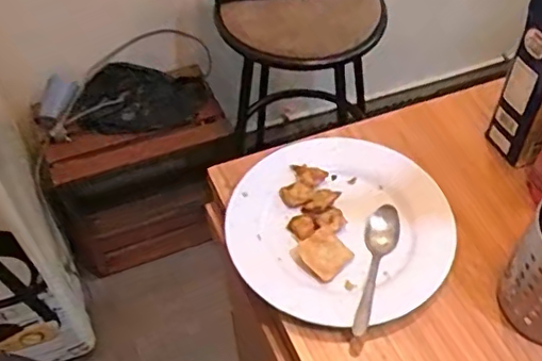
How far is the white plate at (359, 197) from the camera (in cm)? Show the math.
Opposite edges: (224, 232), (457, 232)
Actual span: about 26.7 cm
Apparent span = 457 - 224 = 233 px
Focal length: about 610 px
Distance = focal length * actual span / apparent span = 610 * 26.7 / 233 = 69.9 cm
